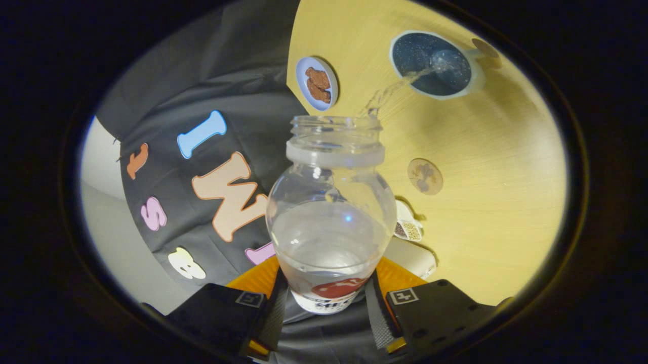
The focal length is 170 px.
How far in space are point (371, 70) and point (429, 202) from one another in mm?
310

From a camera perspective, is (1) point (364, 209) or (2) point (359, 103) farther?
(2) point (359, 103)

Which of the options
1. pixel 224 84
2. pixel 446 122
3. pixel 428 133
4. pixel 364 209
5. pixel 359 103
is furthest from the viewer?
pixel 224 84

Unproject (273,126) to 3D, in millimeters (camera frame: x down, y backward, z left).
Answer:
(-316, -657, 242)

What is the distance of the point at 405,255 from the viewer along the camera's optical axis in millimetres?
392

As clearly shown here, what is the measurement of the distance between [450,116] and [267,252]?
78.4 cm

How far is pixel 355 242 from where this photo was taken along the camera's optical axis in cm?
6.9

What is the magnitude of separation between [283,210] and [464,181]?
0.258 meters

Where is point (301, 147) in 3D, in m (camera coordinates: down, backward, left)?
(-0.019, -0.066, 0.011)

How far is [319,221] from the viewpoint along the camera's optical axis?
0.223 feet

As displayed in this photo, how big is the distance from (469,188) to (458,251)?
0.634ft

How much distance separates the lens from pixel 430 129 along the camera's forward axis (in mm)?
201

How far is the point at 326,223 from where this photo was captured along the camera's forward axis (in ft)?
0.222

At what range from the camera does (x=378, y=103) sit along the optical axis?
258 mm

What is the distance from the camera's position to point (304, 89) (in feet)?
1.445

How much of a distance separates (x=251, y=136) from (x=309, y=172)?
707 mm

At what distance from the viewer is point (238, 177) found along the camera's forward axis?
63.6 cm

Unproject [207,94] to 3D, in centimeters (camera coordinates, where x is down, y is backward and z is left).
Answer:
(-54.5, -52.9, 60.8)

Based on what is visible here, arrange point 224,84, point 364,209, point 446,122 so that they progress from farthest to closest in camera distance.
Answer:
point 224,84 > point 446,122 > point 364,209

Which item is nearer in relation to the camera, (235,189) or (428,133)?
(428,133)

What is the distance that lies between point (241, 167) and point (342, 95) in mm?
529

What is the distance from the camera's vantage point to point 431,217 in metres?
0.307

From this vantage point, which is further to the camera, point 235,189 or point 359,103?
point 235,189
